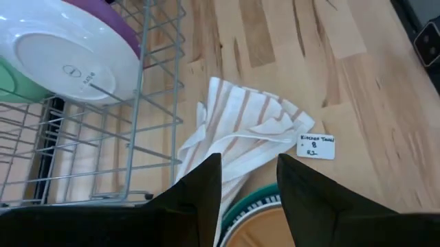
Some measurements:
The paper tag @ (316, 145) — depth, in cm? 31.2 cm
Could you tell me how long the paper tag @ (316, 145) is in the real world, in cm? 4.9 cm
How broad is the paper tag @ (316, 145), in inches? 1.4 in
